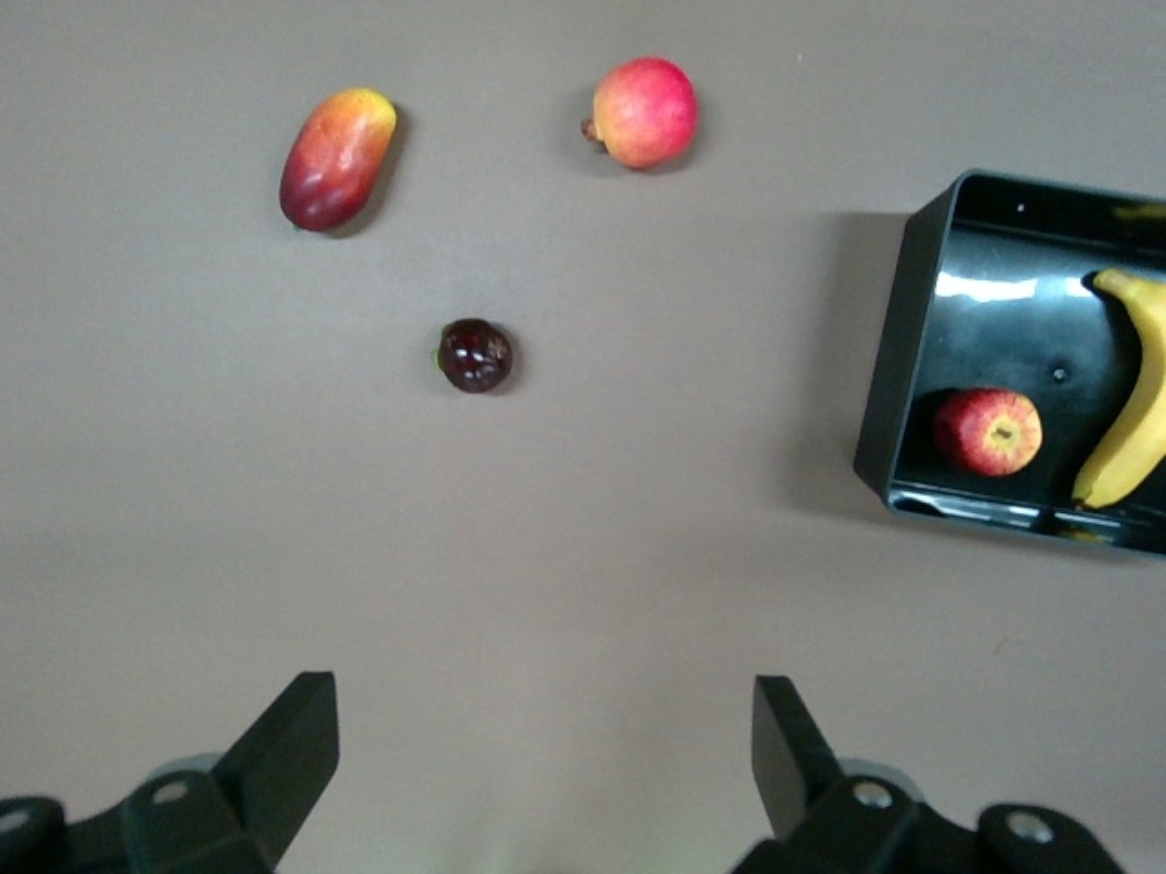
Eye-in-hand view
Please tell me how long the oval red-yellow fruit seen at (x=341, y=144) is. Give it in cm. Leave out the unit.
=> 11.6
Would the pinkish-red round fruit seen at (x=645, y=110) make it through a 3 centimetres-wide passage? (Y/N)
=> N
